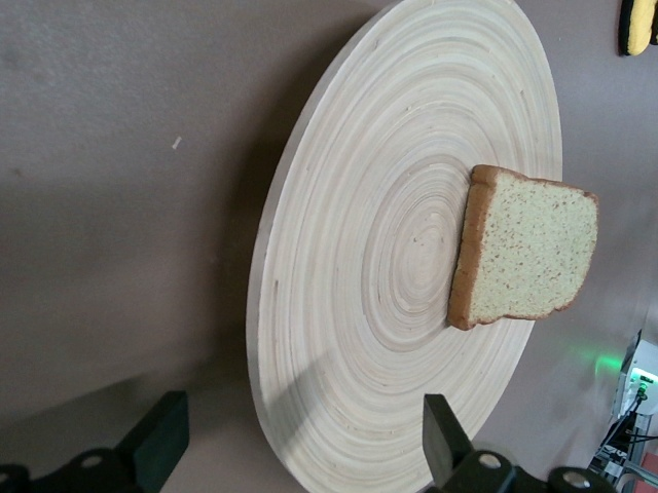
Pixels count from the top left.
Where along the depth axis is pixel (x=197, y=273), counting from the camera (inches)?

around 6.6 in

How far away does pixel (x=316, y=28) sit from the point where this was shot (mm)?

around 182 mm

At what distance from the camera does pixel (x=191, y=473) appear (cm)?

around 18.4 cm

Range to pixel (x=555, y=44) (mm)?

around 359 mm

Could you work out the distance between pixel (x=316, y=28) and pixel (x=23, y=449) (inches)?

around 7.9 in

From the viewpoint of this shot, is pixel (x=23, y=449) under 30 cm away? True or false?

true

